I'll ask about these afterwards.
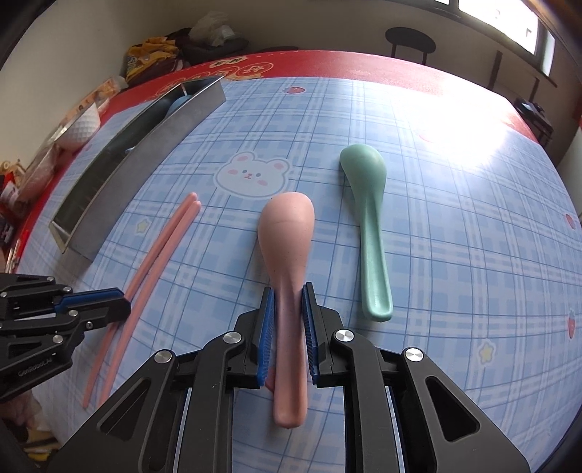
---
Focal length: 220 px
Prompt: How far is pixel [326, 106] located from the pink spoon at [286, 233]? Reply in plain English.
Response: Close to 18.8 cm.

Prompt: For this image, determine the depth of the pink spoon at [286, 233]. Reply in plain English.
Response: About 12.7 cm from the camera.

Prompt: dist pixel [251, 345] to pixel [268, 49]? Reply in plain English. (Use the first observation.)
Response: Roughly 126.9 cm in a straight line.

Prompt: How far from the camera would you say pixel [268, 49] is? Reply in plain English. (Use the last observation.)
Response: The camera is 83.1 cm from pixel [268, 49].

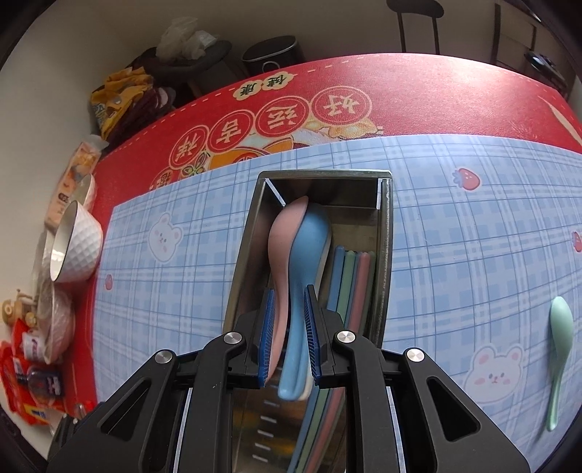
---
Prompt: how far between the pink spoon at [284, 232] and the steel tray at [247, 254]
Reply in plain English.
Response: My estimate is 2.9 cm.

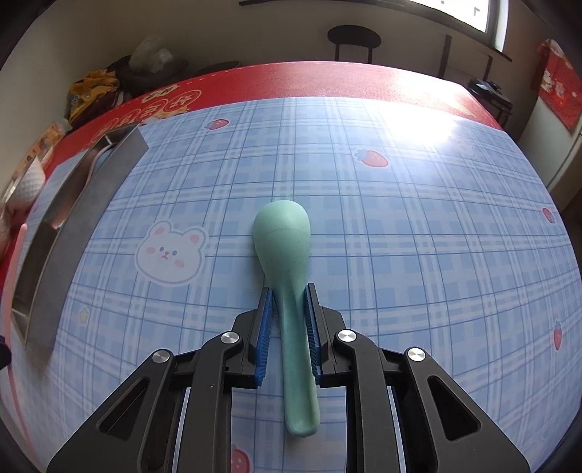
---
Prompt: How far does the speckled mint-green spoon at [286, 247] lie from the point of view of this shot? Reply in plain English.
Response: Maybe 12.4 cm.

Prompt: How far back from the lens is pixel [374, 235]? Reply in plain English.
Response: About 14.5 cm.

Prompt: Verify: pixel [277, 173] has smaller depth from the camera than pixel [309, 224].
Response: No

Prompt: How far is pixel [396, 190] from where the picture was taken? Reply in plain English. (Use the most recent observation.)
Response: About 16.3 cm from the camera.

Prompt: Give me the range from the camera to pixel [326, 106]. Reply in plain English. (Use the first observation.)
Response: Pixel [326, 106] sits about 22.6 cm away.

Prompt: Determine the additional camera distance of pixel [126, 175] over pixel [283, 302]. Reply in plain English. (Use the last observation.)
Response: Roughly 8.9 cm.

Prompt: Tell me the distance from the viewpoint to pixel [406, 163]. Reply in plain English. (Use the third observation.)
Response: The camera is 17.9 cm from pixel [406, 163].

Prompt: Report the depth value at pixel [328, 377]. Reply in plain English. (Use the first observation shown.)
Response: Roughly 6.5 cm.

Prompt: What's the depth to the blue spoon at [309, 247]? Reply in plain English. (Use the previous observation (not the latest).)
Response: I'd estimate 15.1 cm.

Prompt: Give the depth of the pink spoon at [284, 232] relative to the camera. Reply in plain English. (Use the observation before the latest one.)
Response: Approximately 15.5 cm.

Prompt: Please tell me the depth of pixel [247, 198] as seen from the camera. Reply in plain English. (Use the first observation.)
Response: The depth is 16.9 cm.

